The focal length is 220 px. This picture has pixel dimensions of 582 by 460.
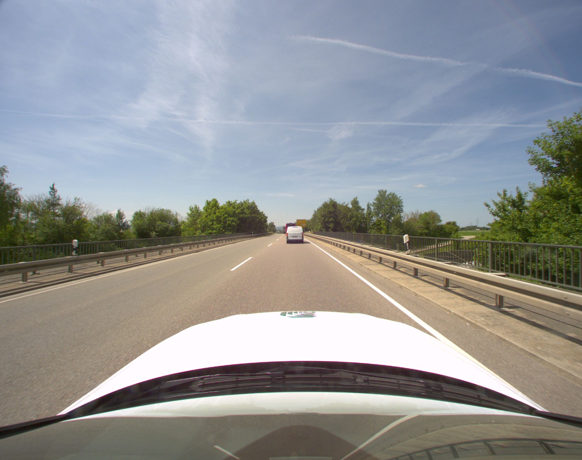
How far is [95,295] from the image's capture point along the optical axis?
5.51 m

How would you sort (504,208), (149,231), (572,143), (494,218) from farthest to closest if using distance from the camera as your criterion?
(149,231) > (494,218) > (504,208) > (572,143)

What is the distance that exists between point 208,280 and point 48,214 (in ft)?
143

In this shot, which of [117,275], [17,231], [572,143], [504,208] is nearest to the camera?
[572,143]

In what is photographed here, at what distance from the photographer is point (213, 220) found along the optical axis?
4110 centimetres

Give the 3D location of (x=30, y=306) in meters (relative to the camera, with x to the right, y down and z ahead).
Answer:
(-5.77, 1.68, 4.75)

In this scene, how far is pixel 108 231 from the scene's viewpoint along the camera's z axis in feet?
126

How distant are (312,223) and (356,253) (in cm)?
5177

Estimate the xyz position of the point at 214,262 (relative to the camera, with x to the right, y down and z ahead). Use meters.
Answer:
(-4.05, 1.64, 10.90)

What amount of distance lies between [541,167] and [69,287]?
15.2 metres

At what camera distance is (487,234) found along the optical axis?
29.2 feet

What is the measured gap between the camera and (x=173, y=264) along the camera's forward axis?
34.6 feet

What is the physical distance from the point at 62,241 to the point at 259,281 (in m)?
45.1

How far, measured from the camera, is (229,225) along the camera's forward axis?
40.7 metres

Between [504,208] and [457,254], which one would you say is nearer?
[457,254]

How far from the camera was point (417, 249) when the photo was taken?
1034 cm

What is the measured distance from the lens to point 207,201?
44.7 m

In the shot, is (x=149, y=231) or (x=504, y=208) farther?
(x=149, y=231)

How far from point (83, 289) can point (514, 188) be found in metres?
15.1

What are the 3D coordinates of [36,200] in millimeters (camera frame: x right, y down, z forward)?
(-42615, -4604, 35950)

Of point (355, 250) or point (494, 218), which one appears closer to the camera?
point (494, 218)

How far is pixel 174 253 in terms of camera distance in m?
15.3

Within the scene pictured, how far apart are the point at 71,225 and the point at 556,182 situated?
175 ft
